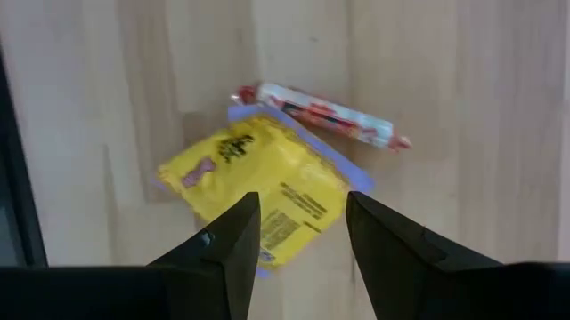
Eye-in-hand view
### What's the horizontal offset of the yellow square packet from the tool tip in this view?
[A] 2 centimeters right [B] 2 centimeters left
B

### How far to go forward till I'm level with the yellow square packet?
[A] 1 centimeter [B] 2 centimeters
B

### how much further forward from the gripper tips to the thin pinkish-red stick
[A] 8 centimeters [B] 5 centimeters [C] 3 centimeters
C

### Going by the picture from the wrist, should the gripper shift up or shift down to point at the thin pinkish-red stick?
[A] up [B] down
A

